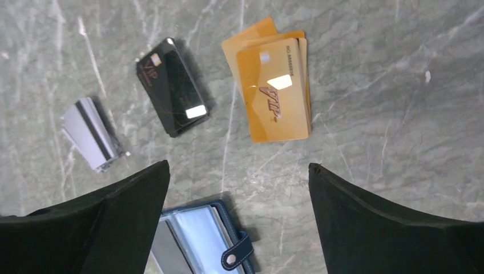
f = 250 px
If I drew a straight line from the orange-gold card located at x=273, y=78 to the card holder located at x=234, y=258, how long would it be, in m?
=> ~0.181 metres
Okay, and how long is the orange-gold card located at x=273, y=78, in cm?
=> ~8.5 centimetres
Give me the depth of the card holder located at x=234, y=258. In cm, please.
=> ~25.1 centimetres
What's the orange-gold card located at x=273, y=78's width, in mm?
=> ~56 millimetres
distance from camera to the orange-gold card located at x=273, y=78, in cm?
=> ~21.6 centimetres
